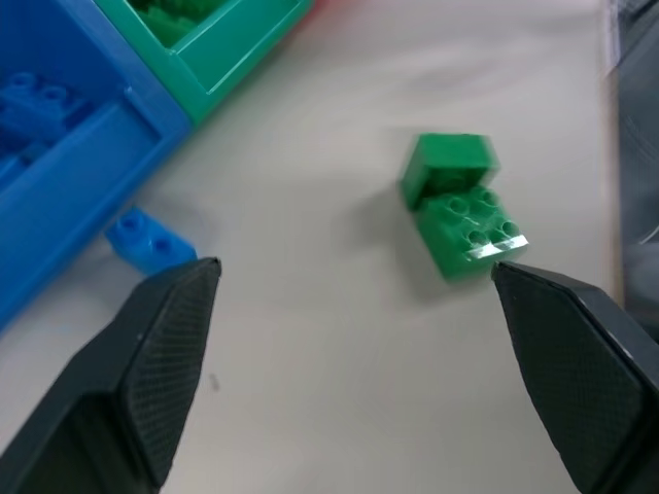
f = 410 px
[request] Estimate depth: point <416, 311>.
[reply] 16.2 centimetres
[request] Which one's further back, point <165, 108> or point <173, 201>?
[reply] point <173, 201>
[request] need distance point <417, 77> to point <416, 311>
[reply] 15.1 centimetres
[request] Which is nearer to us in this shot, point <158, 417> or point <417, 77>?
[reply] point <158, 417>
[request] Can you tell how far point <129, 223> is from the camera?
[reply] 15.0 centimetres
